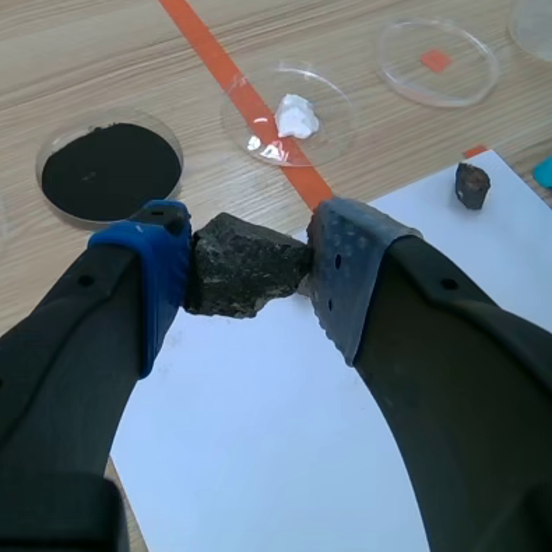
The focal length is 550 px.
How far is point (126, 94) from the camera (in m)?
0.378
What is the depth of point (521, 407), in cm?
7.8
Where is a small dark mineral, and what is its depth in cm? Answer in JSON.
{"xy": [245, 264], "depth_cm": 13.9}
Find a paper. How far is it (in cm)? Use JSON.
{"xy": [255, 443], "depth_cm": 25.6}
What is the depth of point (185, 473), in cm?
24.7
